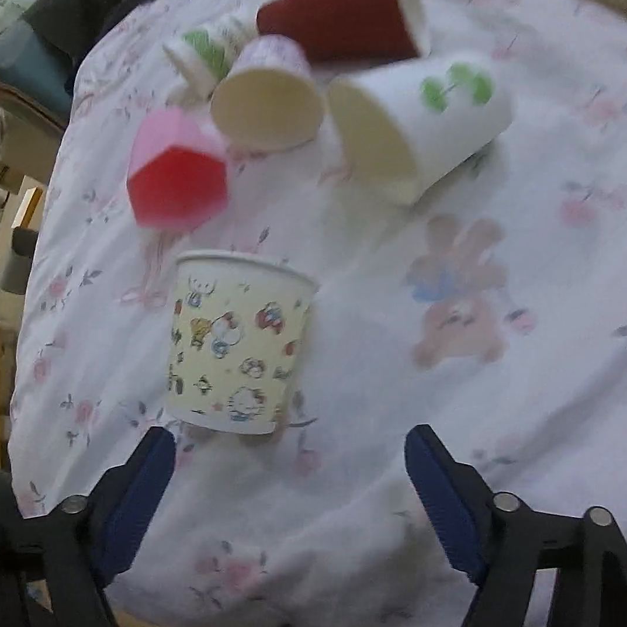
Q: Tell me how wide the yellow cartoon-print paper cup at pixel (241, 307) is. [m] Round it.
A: Approximately 0.06 m.
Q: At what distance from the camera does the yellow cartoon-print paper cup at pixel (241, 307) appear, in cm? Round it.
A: Approximately 14 cm.
